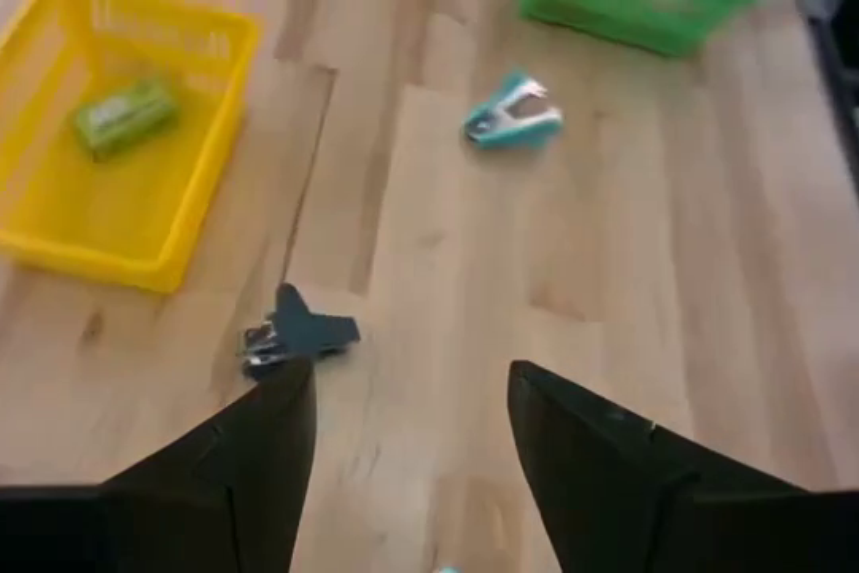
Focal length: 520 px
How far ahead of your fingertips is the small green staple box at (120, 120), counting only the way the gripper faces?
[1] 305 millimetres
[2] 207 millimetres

2

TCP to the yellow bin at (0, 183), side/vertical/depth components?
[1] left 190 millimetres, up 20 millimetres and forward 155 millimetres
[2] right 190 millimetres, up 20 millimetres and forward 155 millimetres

1

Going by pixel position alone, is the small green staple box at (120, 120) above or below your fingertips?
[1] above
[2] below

1

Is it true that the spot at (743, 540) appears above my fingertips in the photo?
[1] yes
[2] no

2

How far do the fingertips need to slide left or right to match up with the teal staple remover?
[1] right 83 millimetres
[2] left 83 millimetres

1

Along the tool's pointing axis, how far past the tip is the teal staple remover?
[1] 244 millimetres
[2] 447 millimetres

1

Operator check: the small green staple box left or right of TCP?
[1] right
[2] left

2

